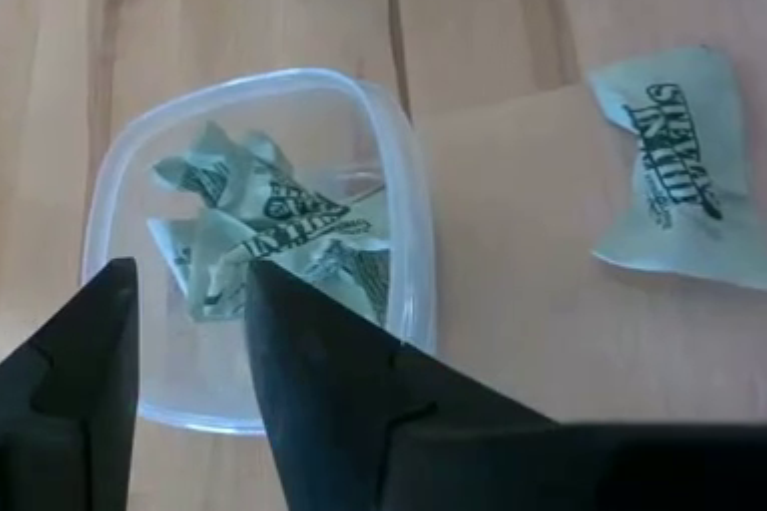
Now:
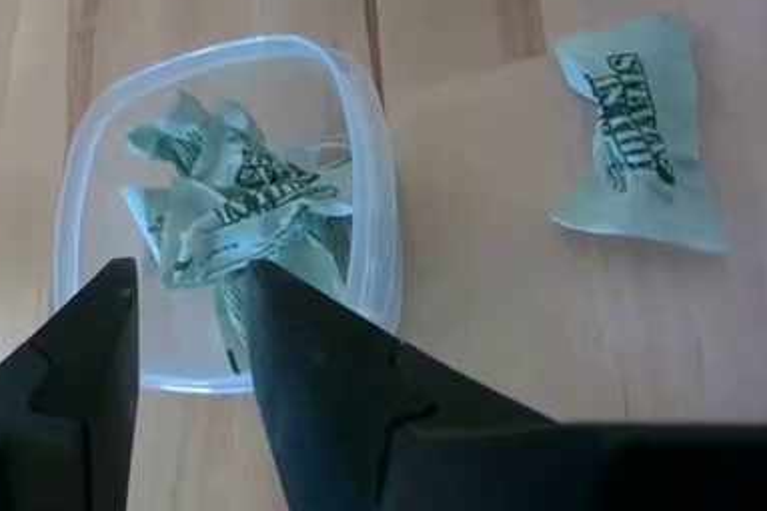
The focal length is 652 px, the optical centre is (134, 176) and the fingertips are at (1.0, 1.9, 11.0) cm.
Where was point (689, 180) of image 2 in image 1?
[738, 216]
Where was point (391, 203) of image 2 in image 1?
[427, 238]
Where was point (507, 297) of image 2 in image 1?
[548, 336]
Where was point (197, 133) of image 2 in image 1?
[223, 164]
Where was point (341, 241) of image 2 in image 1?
[373, 275]
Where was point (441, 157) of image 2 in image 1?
[476, 190]
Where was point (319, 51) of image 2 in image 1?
[349, 83]
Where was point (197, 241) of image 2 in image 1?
[226, 275]
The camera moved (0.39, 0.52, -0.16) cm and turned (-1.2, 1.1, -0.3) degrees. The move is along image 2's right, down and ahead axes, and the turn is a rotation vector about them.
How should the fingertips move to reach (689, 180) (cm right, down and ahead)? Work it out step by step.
Same point in image 1: (738, 216)
Lens distortion: small
Without the rotation = (738, 216) rotated by (1.2, -1.1, 0.3) degrees = (714, 205)
Shift in x = 714 - 689 = 25 px
Pixels from centre = 714 - 134 = 580 px
Depth = (focal length × move right - pixels from centre × move ahead) / shift = (652 × 0.39 - 580 × (-0.16)) / 25 = (254.28 - (-92.8)) / 25 = 347.08 / 25 = 13.9 cm
Right of the camera ≈ 12.0 cm
Down from the camera ≈ 0.1 cm
Offset = (right, down, depth) - fingertips = (12.0, 0.1, 13.9) - (1.0, 1.9, 11.0) = (11.0, -1.8, 2.9) cm
Between the fingers? no
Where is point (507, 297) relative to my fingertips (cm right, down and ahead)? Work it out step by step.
Same point in image 1: (548, 336)
Lens distortion: small
Without the rotation = (548, 336) rotated by (1.2, -1.1, 0.3) degrees = (528, 322)
Shift in y = 322 - 297 = 25 px
Pixels from centre = 322 - 176 = 146 px
Depth = (focal length × move down - pixels from centre × move ahead) / shift = (652 × 0.52 - 146 × (-0.16)) / 25 = (339.04 - (-23.36)) / 25 = 362.4 / 25 = 14.5 cm
Right of the camera = (x - centre x) × depth / focal length = (507 - 134) × 14.5 / 652 = 8.3 cm
Down from the camera = (y - centre y) × depth / focal length = (297 - 176) × 14.5 / 652 = 2.7 cm
Offset = (right, down, depth) - fingertips = (8.3, 2.7, 14.5) - (1.0, 1.9, 11.0) = (7.3, 0.8, 3.5) cm
Between the fingers? no
